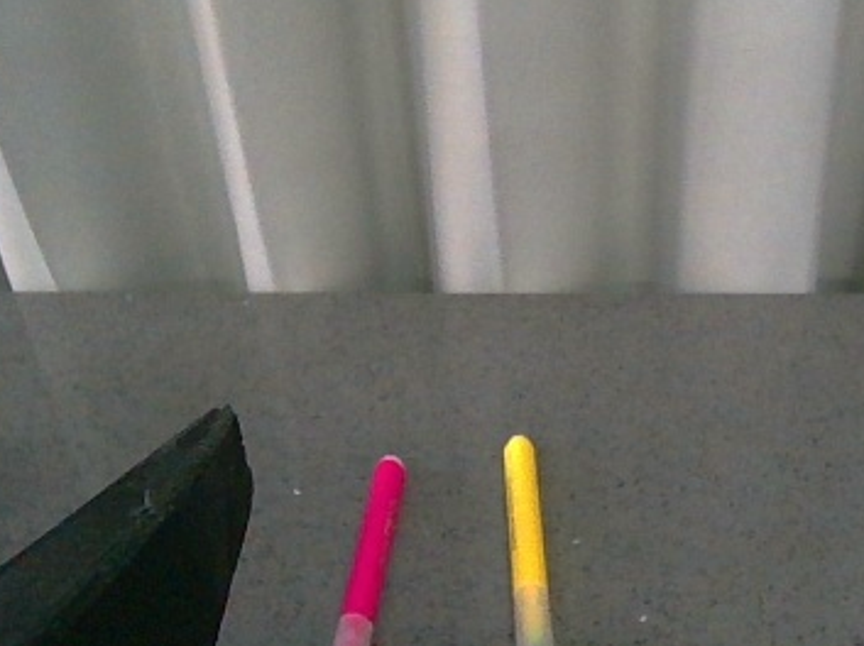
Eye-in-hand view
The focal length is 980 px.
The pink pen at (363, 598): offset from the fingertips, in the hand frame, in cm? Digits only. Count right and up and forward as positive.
[-9.1, -28.5, 21.0]
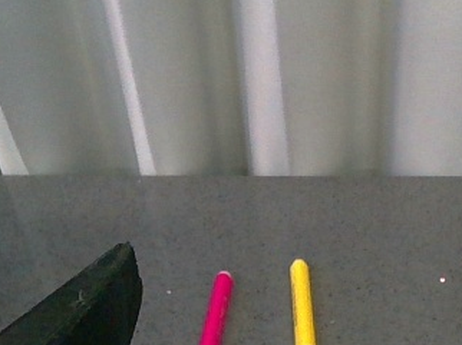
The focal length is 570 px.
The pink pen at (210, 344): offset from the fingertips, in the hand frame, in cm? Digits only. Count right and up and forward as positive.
[-9.0, -28.5, 22.0]
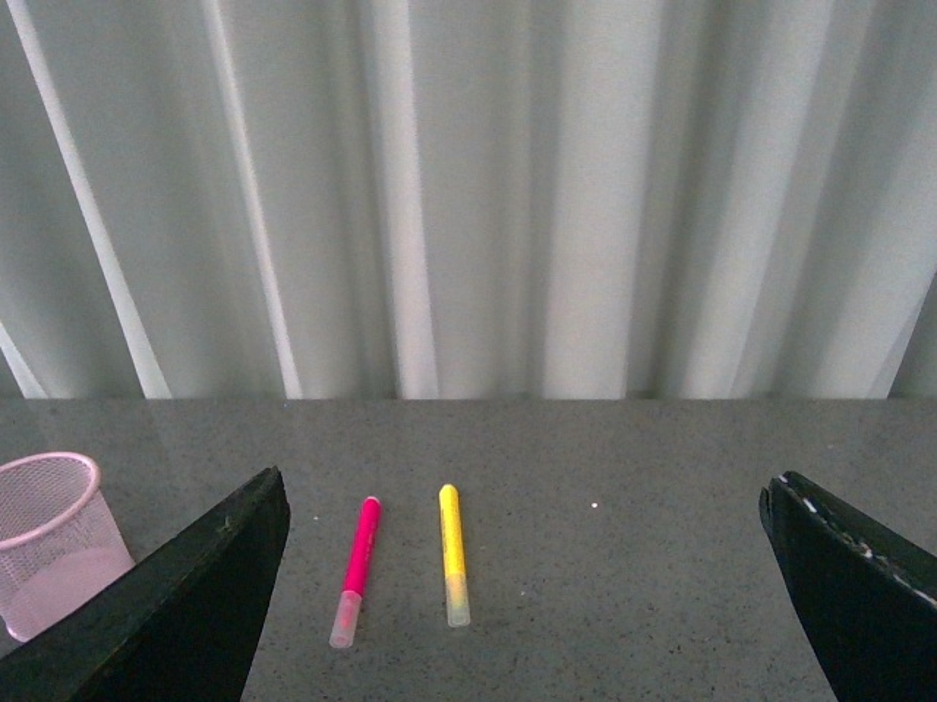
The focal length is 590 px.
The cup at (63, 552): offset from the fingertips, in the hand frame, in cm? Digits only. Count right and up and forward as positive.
[-26.2, -21.6, 17.5]
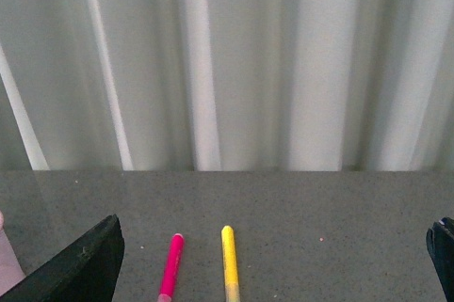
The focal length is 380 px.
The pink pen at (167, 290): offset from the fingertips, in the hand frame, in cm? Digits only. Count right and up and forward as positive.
[-9.1, -28.6, 20.9]
